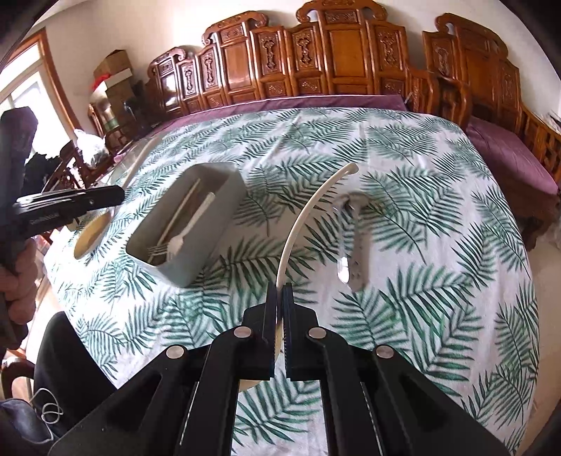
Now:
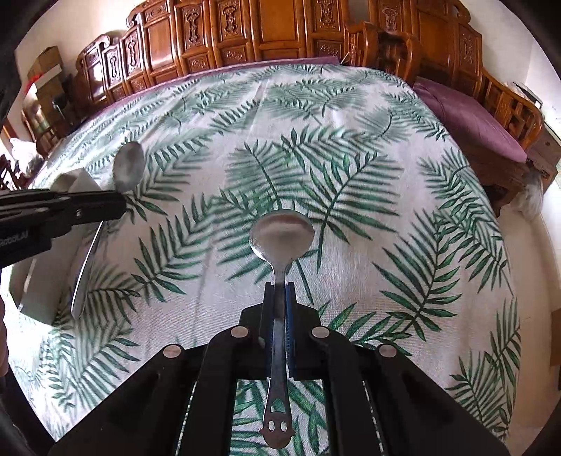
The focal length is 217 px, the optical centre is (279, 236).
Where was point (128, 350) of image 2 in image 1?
[304, 296]
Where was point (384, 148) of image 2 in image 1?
[452, 184]
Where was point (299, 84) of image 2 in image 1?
[389, 129]
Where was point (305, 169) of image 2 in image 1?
[411, 194]
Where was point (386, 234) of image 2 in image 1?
[456, 234]
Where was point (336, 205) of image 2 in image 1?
[430, 216]
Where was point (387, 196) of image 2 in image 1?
[456, 214]
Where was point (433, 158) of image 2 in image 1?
[480, 192]
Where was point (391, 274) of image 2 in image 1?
[460, 254]
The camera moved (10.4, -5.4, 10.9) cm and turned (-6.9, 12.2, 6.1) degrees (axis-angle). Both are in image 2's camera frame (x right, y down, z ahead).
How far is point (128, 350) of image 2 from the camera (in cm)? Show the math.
Same point in image 1: (304, 296)
Lens distortion: too large to triangulate
Depth by eye ≈ 12.3 cm
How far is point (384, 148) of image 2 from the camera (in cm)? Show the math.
Same point in image 1: (452, 184)
Lens distortion: too large to triangulate
Depth by eye ≈ 20.9 cm
